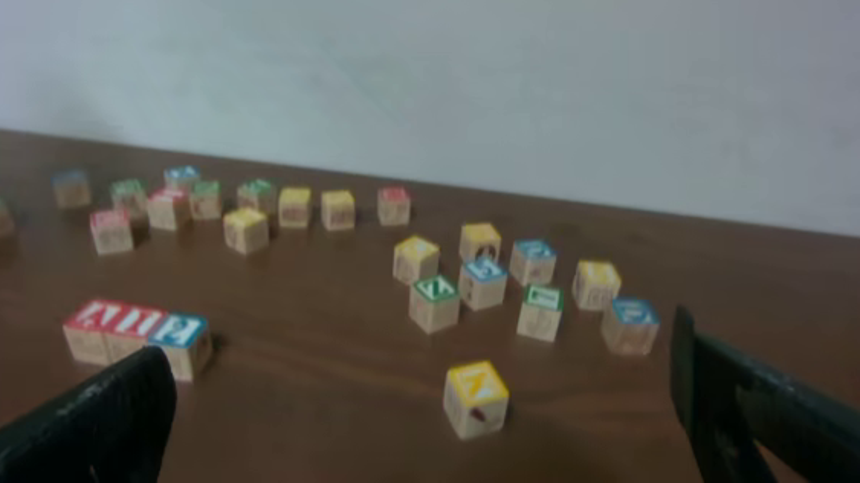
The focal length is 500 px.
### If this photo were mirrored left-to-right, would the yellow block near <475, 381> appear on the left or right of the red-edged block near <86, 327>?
Left

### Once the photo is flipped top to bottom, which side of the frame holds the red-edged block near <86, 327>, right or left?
Left

